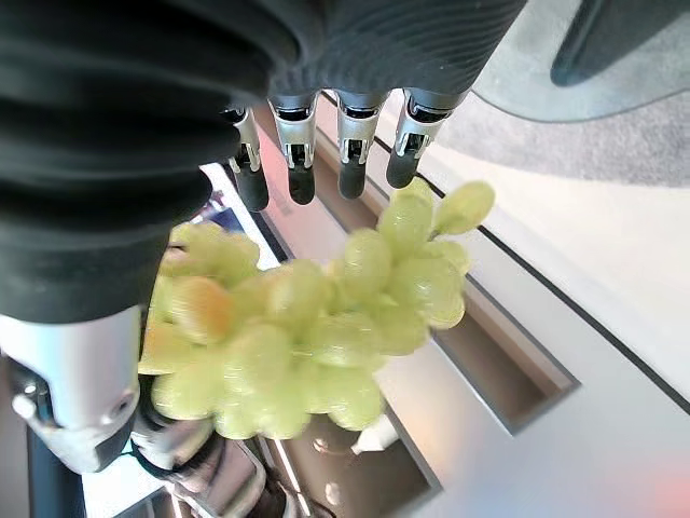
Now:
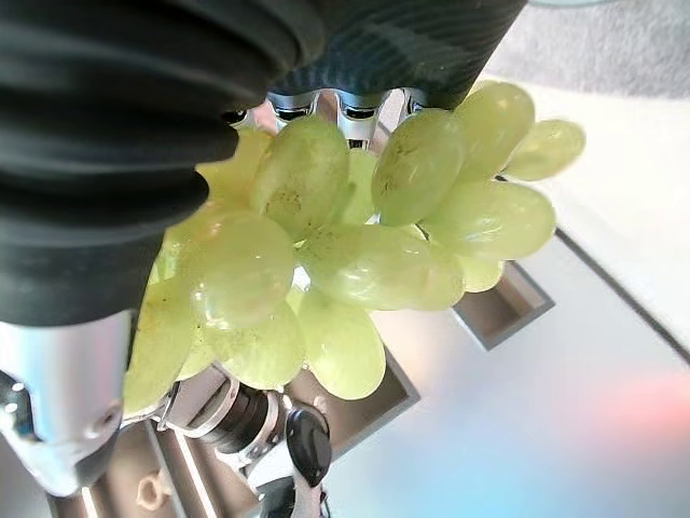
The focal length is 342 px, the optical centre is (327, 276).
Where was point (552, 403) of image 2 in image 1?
[588, 496]
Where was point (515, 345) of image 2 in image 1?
[543, 429]
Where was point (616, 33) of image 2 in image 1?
[608, 131]
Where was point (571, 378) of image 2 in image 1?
[607, 467]
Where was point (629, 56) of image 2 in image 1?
[623, 150]
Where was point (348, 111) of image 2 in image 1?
on the gripper
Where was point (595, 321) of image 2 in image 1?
[626, 403]
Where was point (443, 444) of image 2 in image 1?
out of view
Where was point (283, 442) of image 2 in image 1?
out of view
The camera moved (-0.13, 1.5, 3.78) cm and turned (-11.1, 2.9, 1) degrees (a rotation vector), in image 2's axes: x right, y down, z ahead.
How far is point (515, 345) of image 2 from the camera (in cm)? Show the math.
Same point in image 1: (543, 429)
Lens distortion: small
With the camera's turn undone = (543, 429) rotated by (11.1, -2.9, -1) degrees = (509, 349)
Disparity in x = 509 − 515 = -6 px, too small to triangulate
Depth by eye ≈ 112.5 cm
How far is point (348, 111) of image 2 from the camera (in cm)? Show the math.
Same point in image 1: it moves with the camera, so can't triangulate
Depth by eye ≈ 11.2 cm
